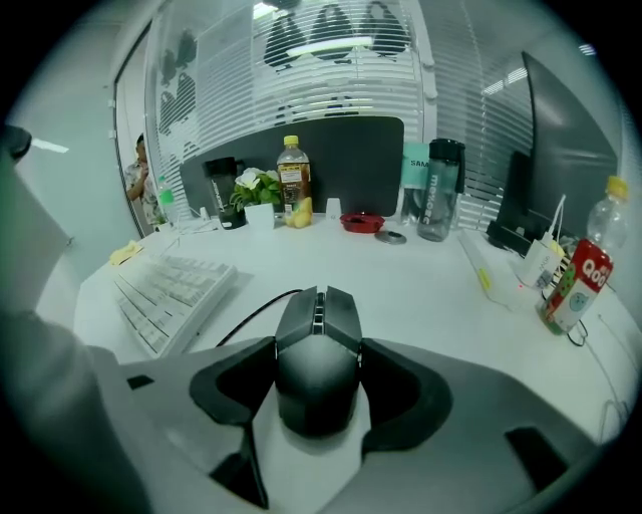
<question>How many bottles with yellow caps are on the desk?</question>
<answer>Two</answer>
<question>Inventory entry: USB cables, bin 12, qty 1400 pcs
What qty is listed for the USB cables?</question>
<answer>1400 pcs</answer>
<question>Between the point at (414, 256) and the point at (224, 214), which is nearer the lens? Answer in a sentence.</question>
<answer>When the point at (224, 214) and the point at (414, 256) are compared by distance to the camera, the closer is the point at (414, 256).</answer>
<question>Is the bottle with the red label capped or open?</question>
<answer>Capped</answer>
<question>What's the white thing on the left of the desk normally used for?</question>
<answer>It's a keyboard, used for typing into a computer.</answer>
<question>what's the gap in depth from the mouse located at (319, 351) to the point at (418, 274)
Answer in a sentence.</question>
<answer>The depth offset of the point at (418, 274) relative to the mouse located at (319, 351) is 10.0 cm.</answer>
